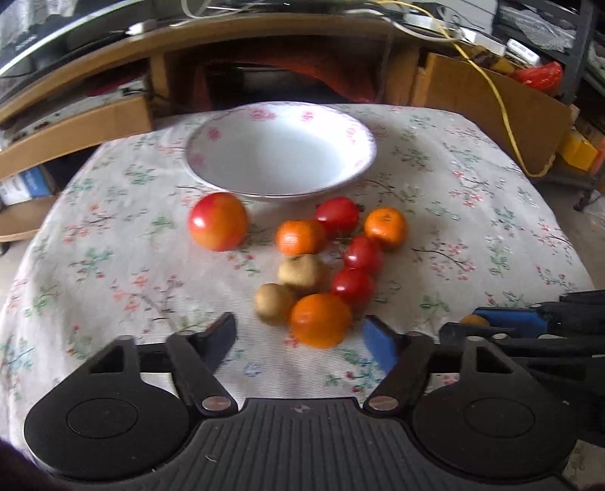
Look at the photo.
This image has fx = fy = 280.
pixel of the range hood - Not visible
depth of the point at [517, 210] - 241 mm
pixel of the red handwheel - No red handwheel visible
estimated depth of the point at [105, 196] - 237 mm
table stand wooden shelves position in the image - [76, 125]
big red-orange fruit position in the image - [218, 221]
